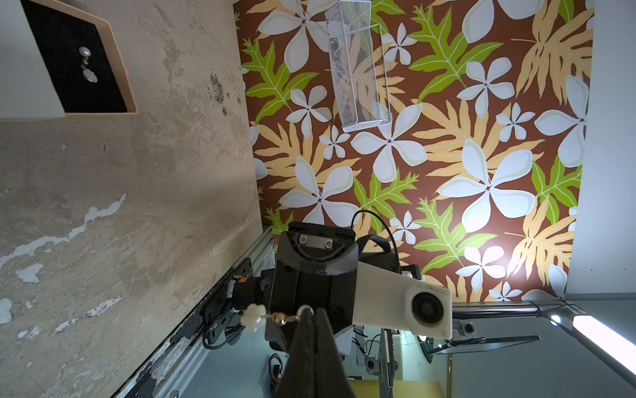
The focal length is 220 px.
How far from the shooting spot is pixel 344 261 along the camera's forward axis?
0.517 feet

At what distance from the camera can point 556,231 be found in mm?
668

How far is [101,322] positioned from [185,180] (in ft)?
0.675

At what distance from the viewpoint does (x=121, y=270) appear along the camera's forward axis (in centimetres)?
26.2

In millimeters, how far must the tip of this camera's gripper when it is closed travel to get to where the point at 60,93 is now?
282

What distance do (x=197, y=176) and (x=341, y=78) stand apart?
17.90 inches

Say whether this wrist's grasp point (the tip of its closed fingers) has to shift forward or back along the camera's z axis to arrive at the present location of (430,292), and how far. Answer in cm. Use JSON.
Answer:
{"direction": "forward", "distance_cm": 6.8}

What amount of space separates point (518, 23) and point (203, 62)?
81.1 centimetres

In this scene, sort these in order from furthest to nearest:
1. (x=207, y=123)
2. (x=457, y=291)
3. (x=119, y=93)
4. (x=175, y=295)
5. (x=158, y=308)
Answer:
(x=457, y=291) > (x=207, y=123) > (x=175, y=295) > (x=158, y=308) > (x=119, y=93)

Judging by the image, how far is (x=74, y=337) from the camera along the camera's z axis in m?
0.214

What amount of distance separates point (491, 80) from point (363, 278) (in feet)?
2.390

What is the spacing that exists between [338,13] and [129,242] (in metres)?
0.587

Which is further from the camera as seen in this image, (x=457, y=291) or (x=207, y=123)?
(x=457, y=291)

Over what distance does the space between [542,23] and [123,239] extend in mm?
1021

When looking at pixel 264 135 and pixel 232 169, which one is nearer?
pixel 232 169

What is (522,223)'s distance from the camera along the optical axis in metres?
0.675

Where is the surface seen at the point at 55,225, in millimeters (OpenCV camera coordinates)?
(-239, 25, 204)

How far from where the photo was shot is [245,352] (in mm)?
543

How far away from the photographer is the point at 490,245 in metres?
0.697

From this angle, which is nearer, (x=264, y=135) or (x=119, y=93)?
(x=119, y=93)

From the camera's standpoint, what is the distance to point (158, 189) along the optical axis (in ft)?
1.052

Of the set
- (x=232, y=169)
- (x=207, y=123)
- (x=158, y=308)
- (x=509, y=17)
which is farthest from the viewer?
(x=509, y=17)

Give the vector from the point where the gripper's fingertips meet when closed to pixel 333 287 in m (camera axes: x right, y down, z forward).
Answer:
(0.014, 0.019, 0.086)

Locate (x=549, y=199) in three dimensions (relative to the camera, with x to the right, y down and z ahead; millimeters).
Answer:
(692, 11, 657)

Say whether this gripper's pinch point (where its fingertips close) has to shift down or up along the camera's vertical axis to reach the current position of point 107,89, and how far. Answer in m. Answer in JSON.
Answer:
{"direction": "up", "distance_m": 0.156}

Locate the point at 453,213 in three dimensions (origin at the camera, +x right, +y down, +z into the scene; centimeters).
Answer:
(43.2, 5.2, 69.5)

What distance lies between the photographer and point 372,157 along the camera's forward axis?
698 mm
